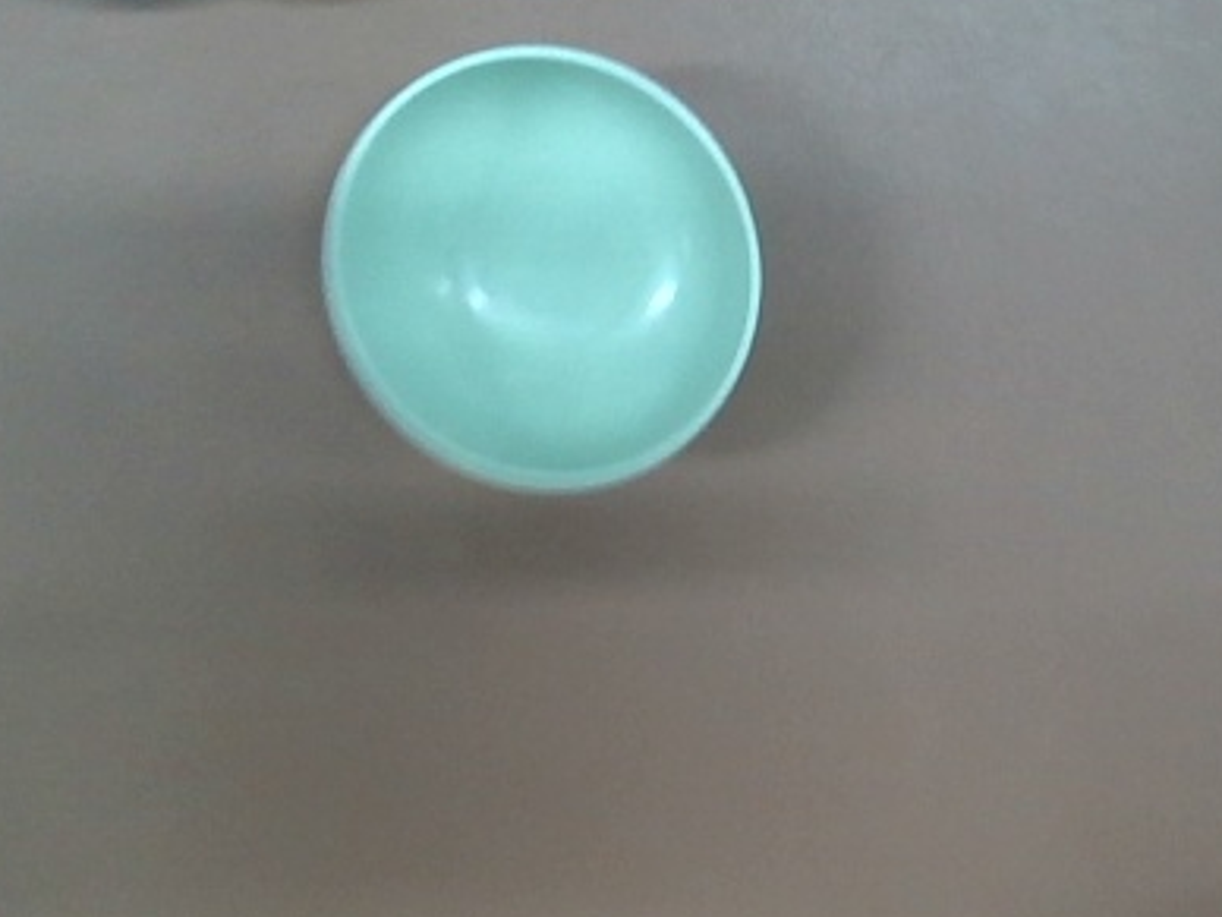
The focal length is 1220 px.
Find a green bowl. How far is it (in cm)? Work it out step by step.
Location: (543, 259)
Edge pixels: (543, 48), (543, 490)
Size in the image = 490 - 48 = 442 px
Physical size ≈ 14.2 cm
Depth = focal length · physical size / size in the image = 1220 · 14.2 / 442 = 39.2 cm
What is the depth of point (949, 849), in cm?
50.9
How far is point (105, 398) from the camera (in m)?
0.445
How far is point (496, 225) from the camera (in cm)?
41.6
